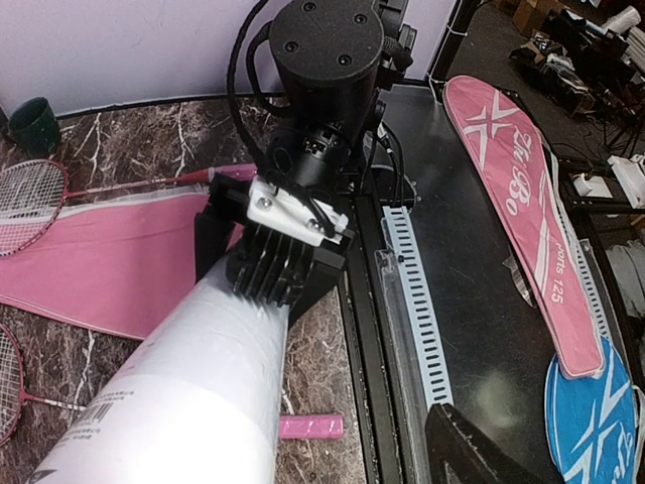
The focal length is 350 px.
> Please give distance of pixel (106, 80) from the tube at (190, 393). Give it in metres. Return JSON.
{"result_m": 0.737}
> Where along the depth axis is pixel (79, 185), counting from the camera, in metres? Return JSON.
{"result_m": 0.474}
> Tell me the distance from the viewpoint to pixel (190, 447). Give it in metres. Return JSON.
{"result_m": 0.070}
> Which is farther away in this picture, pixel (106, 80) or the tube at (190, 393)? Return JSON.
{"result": "pixel (106, 80)"}
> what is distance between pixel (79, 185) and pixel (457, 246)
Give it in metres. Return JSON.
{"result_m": 0.613}
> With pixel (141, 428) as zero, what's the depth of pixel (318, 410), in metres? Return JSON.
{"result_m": 0.305}
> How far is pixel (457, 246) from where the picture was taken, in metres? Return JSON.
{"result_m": 0.497}
